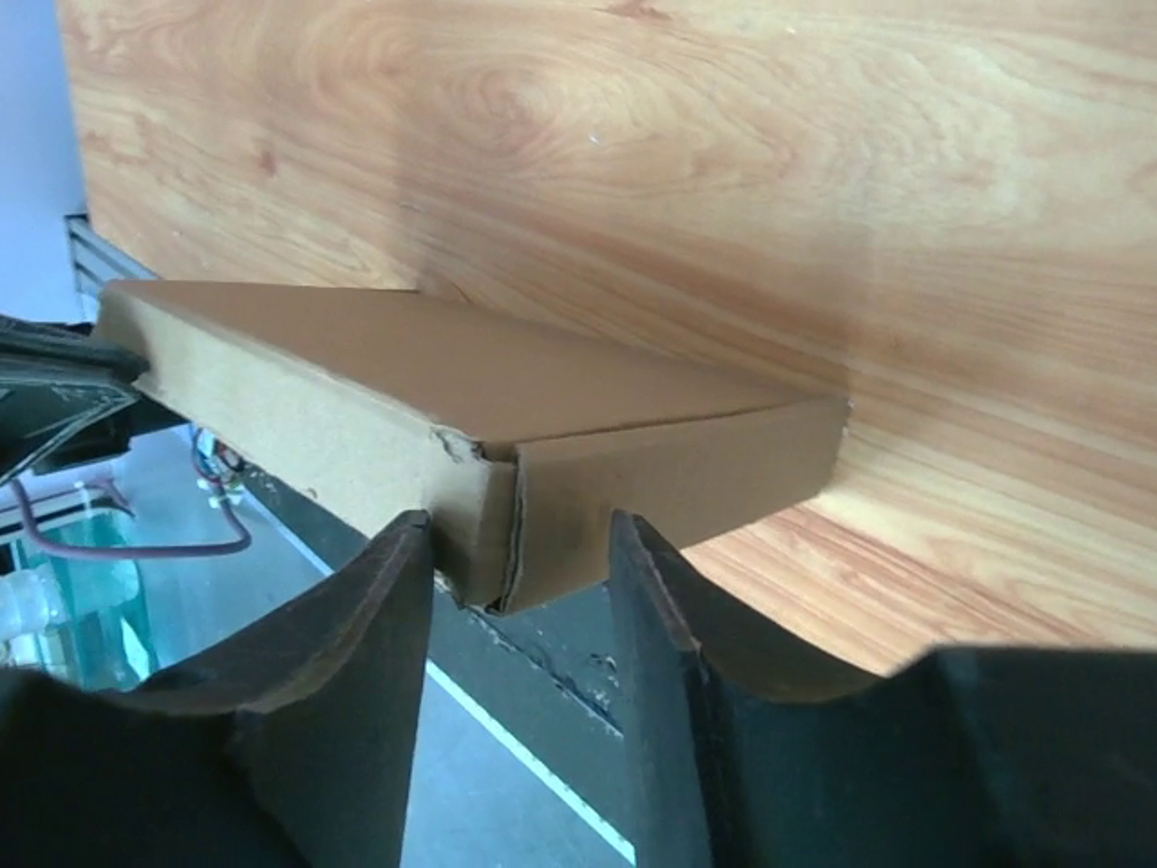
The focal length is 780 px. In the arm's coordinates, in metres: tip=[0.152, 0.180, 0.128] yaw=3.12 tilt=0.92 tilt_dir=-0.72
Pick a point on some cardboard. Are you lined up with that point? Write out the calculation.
Cardboard: at (409, 402)
Spot straight below the gripper: (775, 399)
Offset right in the image ≈ -0.019 m
Offset up in the image ≈ 0.021 m
Image right, in the arm's axes = (cos(yaw), sin(yaw)) = (cos(3.12), sin(3.12)) = (-1.000, 0.022)
Image up, in the arm's axes = (-sin(yaw), cos(yaw)) = (-0.022, -1.000)
Move = offset right * image right + offset up * image up = -0.019 * (-1.000, 0.022) + 0.021 * (-0.022, -1.000) = (0.019, -0.021) m
Goal = tip + move = (0.152, 0.180) + (0.019, -0.021) = (0.171, 0.159) m
Length of the move = sqrt(0.019^2 + (-0.021)^2) = 0.028 m
Lined up (within 0.02 m)? 0.028 >= 0.02, so no
